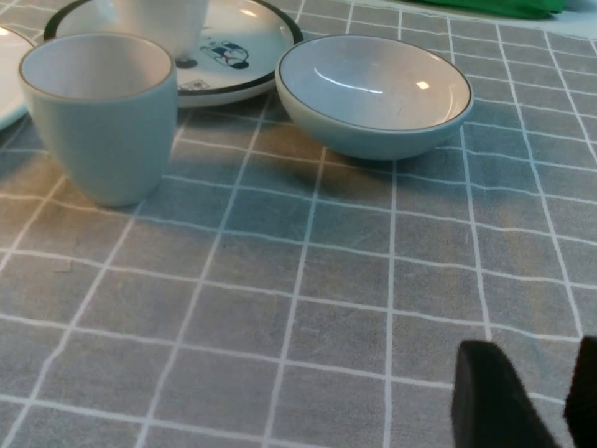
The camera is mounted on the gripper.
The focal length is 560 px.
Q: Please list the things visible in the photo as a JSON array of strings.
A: ["cup", "cup", "bowl", "plate with a dark rim and a cartoon design", "partly visible white plate", "green item", "grey surface with a white grid pattern", "black gripper fingers"]
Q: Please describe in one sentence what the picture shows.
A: The picture shows pale cups, plates and a shallow bowl on a grey surface with a white grid pattern, with a green item in the background and the dark fingers of a gripper at the lower right.
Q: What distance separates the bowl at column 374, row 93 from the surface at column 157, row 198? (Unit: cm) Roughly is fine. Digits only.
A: 18
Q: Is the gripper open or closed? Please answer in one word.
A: Open
